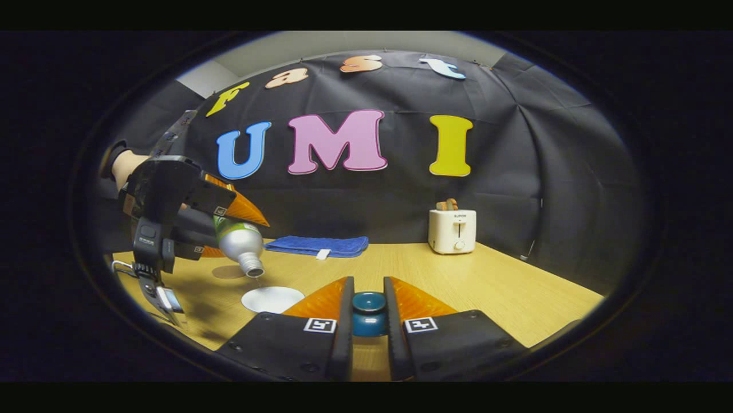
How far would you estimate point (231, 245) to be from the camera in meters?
0.164

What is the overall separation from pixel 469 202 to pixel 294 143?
2.339 ft

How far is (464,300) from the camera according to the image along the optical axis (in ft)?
0.678

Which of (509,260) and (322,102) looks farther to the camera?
(322,102)

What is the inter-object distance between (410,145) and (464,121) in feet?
0.933

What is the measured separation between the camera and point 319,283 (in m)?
0.310

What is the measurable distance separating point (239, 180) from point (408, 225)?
756 mm

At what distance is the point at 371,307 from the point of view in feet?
0.334

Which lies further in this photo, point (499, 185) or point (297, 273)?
point (499, 185)

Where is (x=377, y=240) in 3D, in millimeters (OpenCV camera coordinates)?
(39, 87, 661)

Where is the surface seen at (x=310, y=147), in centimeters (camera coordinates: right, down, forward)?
(-20.6, -30.4, 55.8)

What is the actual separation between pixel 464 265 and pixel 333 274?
0.314 m

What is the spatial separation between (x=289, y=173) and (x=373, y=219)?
0.378 m

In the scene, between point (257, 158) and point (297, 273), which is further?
point (257, 158)

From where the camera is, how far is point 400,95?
476mm

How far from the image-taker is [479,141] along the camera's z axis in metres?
0.499

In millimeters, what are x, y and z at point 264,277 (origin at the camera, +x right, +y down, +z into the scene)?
(-224, 140, 307)

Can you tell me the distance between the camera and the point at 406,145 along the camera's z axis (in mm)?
547

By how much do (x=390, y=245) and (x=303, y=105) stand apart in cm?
72.7

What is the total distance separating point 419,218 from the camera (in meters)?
0.625

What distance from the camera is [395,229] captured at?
644 millimetres
